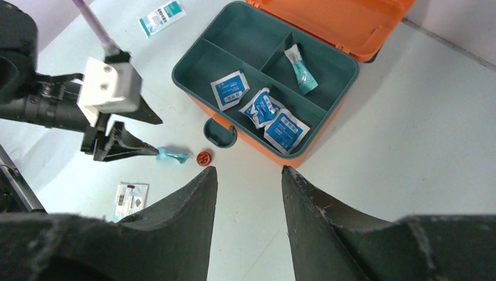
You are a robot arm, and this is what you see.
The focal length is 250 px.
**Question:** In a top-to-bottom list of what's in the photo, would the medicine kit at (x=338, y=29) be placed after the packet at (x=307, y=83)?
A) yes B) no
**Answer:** B) no

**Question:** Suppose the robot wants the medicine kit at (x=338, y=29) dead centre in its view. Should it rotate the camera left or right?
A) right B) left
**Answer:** A) right

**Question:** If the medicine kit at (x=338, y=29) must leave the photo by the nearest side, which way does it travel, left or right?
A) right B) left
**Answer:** A) right

